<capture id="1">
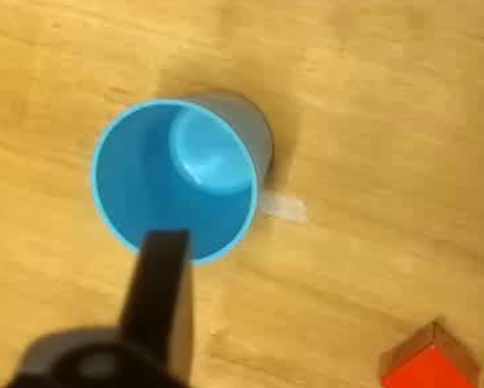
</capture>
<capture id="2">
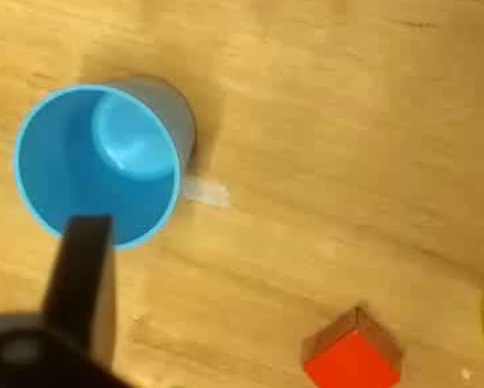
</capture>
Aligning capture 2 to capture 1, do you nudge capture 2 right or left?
Right

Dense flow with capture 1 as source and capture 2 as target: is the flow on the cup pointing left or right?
Left

